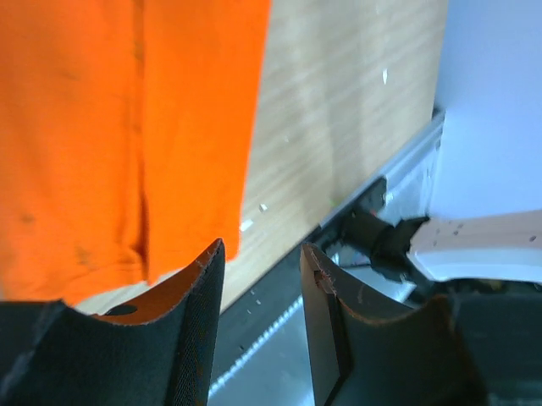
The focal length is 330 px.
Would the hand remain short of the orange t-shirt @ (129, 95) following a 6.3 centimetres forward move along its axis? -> Yep.
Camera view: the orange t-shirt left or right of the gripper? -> Left.
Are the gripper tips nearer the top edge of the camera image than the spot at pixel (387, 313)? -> Yep.
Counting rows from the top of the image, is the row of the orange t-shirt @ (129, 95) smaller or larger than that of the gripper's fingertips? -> Smaller.
